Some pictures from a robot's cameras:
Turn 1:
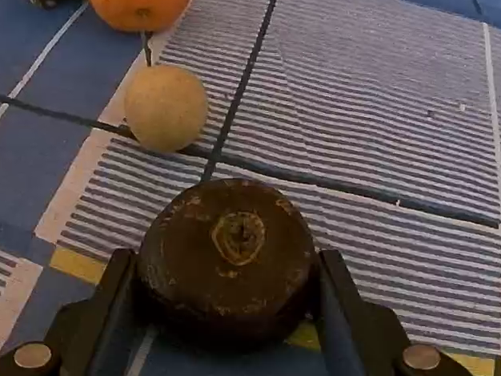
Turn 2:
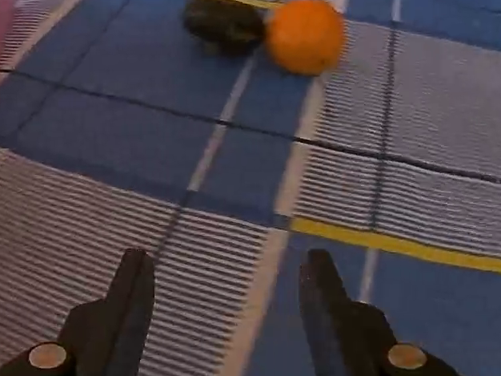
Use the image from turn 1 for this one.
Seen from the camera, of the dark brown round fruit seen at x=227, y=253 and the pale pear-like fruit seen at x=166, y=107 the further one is the pale pear-like fruit.
